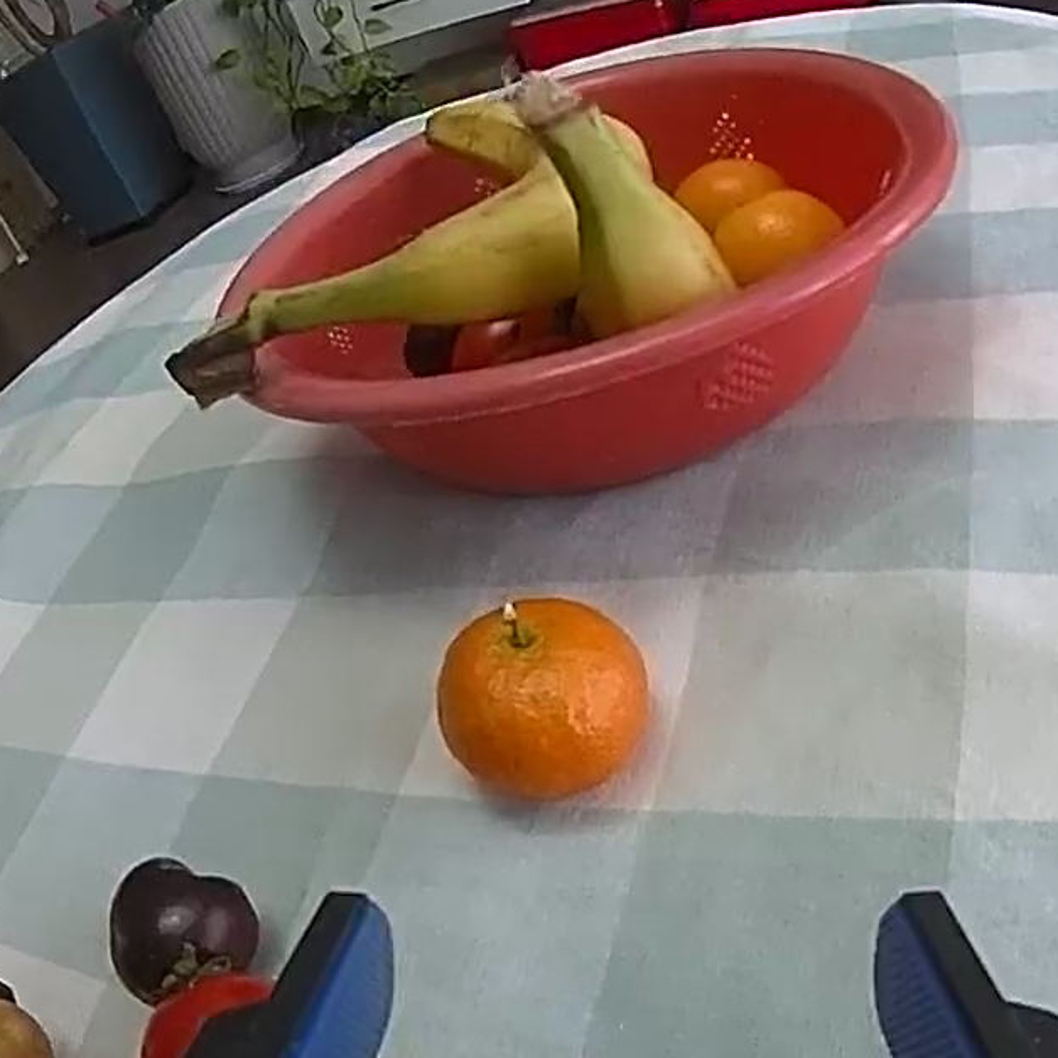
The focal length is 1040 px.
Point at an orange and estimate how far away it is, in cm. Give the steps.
Position in the image: (542, 692)
Endpoints: (437, 698), (647, 698)
Span in pixels = 647 − 437 = 210 px
True span ≈ 3.7 cm
Depth = focal length × true span ÷ span in pixels = 1040 × 3.7 ÷ 210 = 18.3 cm
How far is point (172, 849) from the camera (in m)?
0.208
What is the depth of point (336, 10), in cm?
175.3
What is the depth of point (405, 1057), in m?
0.162
